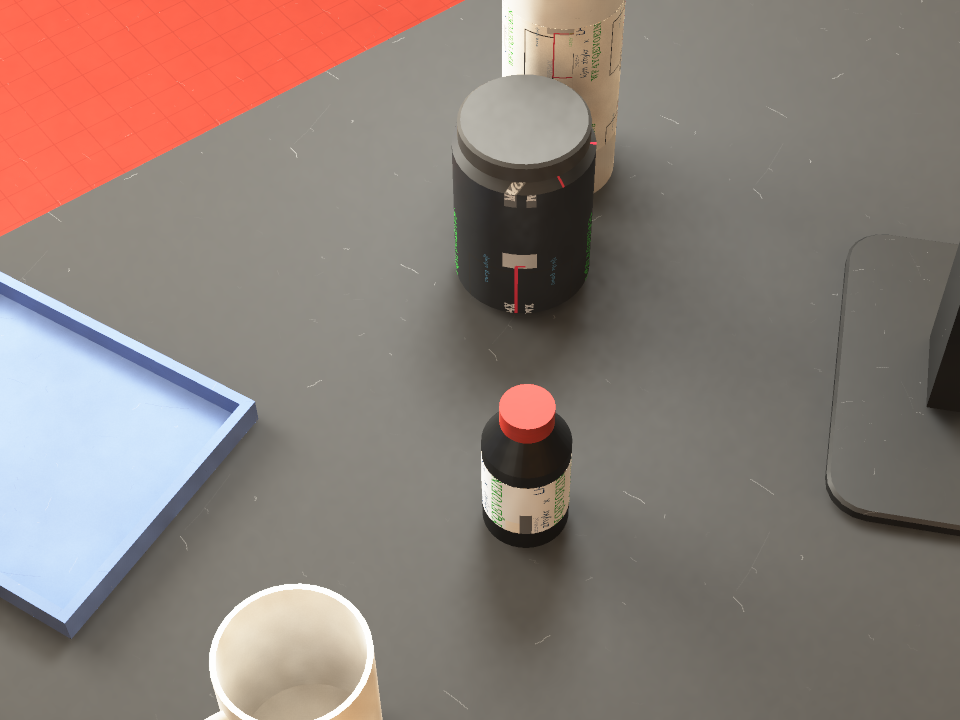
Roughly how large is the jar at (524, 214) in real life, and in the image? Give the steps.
Physical size ≈ 14.9 cm
Opposite edges: (524, 74), (524, 312)
Size in the image = 312 − 74 = 238 px
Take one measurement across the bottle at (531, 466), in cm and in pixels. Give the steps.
Physical size ≈ 4.8 cm
Opposite edges: (481, 466), (570, 466)
Size in the image = 570 − 481 = 89 px
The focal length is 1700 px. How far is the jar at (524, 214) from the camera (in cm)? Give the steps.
Distance from the camera = focal length × physical size / size in the image = 1700 × 14.9 / 238 = 106.4 cm
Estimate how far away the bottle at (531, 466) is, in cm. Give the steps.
Distance from the camera = focal length × physical size / size in the image = 1700 × 4.8 / 89 = 91.7 cm
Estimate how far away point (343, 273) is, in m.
1.100
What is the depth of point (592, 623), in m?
0.940
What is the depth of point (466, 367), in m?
1.051
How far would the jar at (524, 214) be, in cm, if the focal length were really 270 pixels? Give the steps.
Distance from the camera = focal length × physical size / size in the image = 270 × 14.9 / 238 = 16.9 cm
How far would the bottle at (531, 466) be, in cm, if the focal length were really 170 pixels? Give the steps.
Distance from the camera = focal length × physical size / size in the image = 170 × 4.8 / 89 = 9.2 cm
